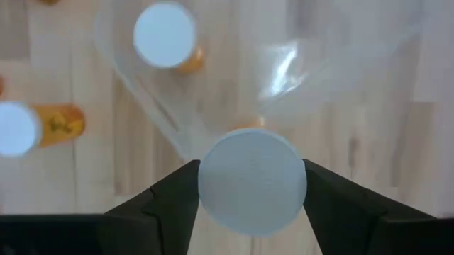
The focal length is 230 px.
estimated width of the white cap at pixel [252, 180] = 4.5cm
